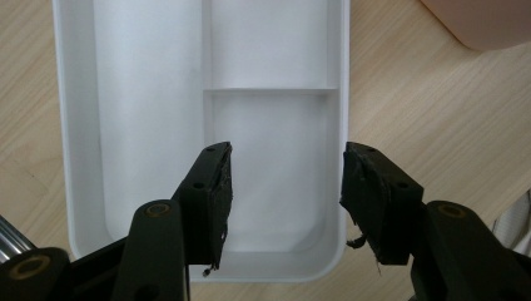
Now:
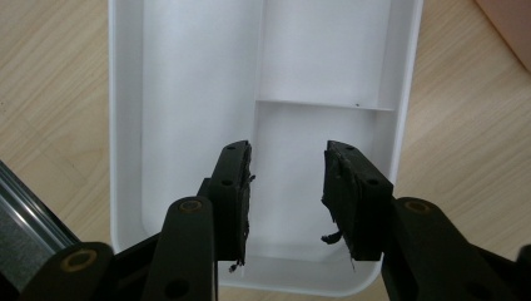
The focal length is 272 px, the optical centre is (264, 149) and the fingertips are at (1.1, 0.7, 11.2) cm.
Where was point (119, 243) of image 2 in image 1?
[78, 248]
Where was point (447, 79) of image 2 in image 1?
[390, 59]
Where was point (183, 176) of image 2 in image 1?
[146, 178]
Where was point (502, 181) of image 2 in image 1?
[457, 152]
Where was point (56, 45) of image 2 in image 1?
[10, 57]
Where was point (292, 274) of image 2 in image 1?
[261, 265]
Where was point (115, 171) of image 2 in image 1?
[70, 175]
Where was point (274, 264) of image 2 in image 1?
[244, 257]
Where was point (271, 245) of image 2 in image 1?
[239, 240]
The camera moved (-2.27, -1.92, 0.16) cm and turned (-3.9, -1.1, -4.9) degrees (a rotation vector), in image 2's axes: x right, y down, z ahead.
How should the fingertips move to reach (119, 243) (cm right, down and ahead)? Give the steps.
Same point in image 1: (78, 248)
Lens distortion: small
Without the rotation = (78, 248) rotated by (3.9, 1.1, 4.9) degrees = (82, 211)
Parallax in x = 82 - 119 = -37 px
Pixels from centre = 82 - 264 = -182 px
Depth = (focal length * move right - pixels from centre * move ahead) / parallax = (272 * (-2.27) - (-182) * 0.16) / (-37) = (-617.44 - (-29.12)) / (-37) = -588.32 / (-37) = 15.9 cm
Right of the camera = (x - centre x) * depth / focal length = (119 - 264) * 15.9 / 272 = -8.5 cm
Down from the camera = (y - centre y) * depth / focal length = (243 - 149) * 15.9 / 272 = 5.5 cm
Offset = (right, down, depth) - fingertips = (-8.5, 5.5, 15.9) - (1.1, 0.7, 11.2) = (-9.6, 4.8, 4.7) cm
Would closing now pinch that exact spot? no
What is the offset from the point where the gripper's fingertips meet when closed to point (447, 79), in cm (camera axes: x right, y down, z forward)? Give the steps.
Same point in image 1: (390, 59)
Lens distortion: small
Without the rotation = (390, 59) rotated by (3.9, 1.1, 4.9) degrees = (408, 49)
Parallax in x = 408 - 447 = -39 px
Pixels from centre = 408 - 264 = 144 px
Depth = (focal length * move right - pixels from centre * move ahead) / parallax = (272 * (-2.27) - 144 * 0.16) / (-39) = (-617.44 - 23.04) / (-39) = -640.48 / (-39) = 16.4 cm
Right of the camera ≈ 11.2 cm
Down from the camera ≈ -4.3 cm
Offset = (right, down, depth) - fingertips = (11.2, -4.3, 16.4) - (1.1, 0.7, 11.2) = (10.1, -5.0, 5.2) cm
Would closing now pinch that exact spot? no
